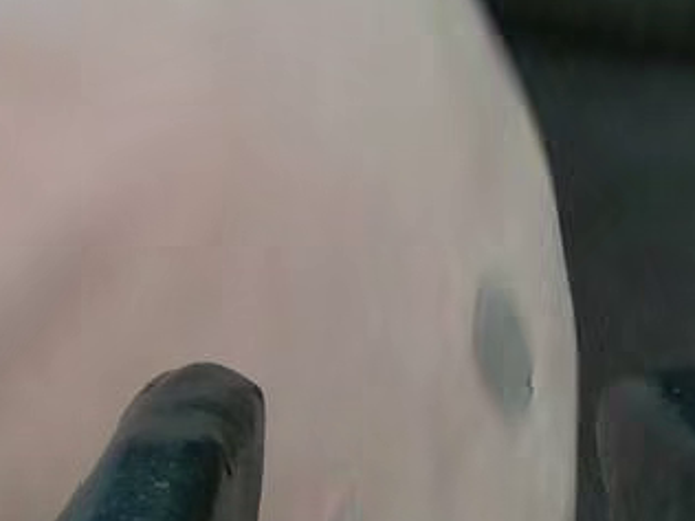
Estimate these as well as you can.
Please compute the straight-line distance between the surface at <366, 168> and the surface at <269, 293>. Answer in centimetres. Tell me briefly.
Somewhere around 5 cm.
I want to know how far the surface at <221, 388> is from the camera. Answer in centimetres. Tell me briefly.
Estimated at 10 cm.
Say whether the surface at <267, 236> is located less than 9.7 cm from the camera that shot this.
no
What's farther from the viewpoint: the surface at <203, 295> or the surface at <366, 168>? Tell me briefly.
The surface at <366, 168>.
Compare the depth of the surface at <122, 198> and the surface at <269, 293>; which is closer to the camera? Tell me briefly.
That's the surface at <122, 198>.
